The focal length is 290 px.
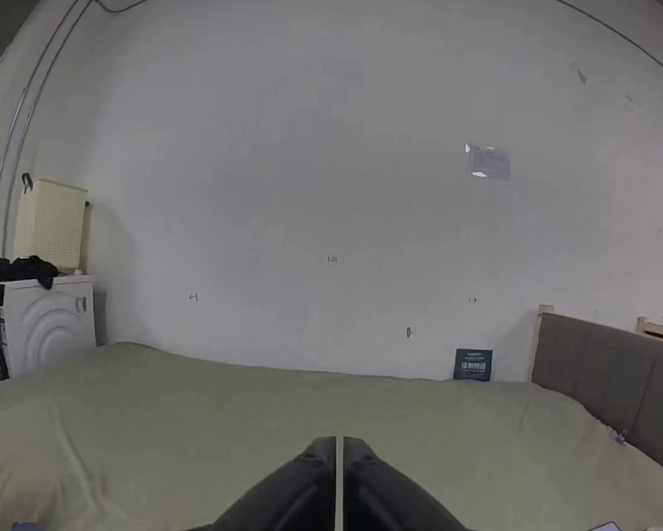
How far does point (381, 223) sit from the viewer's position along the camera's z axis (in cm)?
120.0

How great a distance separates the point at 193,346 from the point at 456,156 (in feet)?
4.849

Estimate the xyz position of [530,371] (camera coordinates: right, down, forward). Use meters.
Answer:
(0.919, 0.457, 1.080)

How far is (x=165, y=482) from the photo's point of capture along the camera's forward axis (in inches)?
14.52

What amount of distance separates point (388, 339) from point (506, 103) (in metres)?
1.304

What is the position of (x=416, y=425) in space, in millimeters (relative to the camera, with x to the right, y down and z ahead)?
(224, 416, 666)

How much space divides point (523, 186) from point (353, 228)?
2.706ft

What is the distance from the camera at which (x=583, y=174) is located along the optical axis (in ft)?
3.654

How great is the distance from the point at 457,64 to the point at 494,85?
0.688 ft

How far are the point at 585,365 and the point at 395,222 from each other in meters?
0.901

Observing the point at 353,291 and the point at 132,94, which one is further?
the point at 132,94

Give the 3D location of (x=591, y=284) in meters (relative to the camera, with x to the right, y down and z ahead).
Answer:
(1.295, 0.033, 1.083)

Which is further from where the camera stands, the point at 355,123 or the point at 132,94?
the point at 132,94

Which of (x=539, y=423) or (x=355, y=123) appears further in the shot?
(x=355, y=123)

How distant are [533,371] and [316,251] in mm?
1069

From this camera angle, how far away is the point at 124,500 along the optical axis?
0.295 meters

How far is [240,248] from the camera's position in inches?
49.33

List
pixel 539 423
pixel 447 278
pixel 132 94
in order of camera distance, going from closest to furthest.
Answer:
pixel 539 423 → pixel 447 278 → pixel 132 94

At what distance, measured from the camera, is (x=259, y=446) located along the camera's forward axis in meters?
0.542

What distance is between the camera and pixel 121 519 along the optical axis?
0.829 feet

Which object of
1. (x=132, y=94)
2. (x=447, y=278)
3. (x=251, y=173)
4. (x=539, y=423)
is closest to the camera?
(x=539, y=423)

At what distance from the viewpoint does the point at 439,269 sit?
3.831 ft

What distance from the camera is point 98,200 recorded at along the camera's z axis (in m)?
1.366
